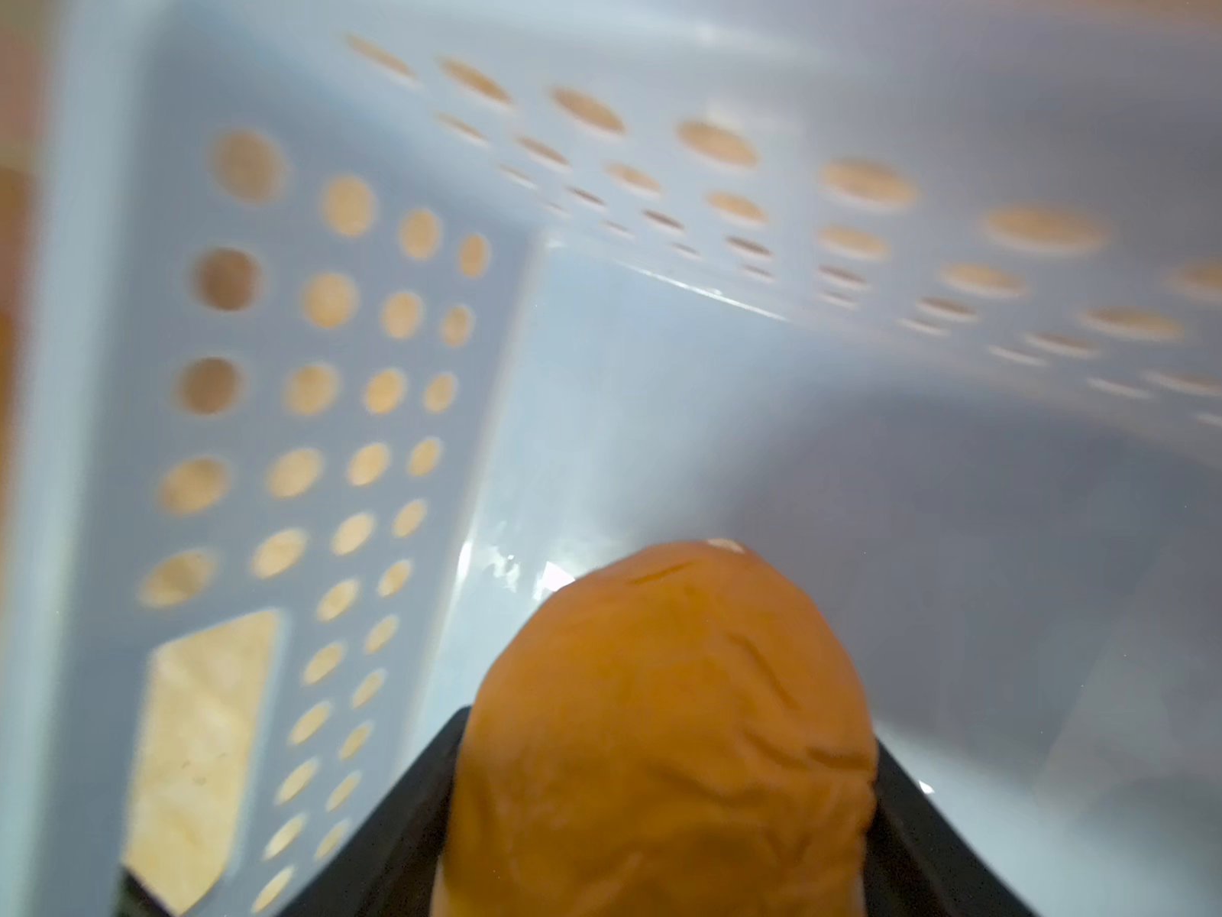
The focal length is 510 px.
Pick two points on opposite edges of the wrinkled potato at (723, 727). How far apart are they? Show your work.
Physical span ≈ 6.0 cm
Edge pixels: (467, 727), (871, 727)
Span in pixels = 871 - 467 = 404 px
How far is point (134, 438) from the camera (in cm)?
7.0
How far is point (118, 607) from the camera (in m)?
0.075
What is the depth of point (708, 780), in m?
0.066
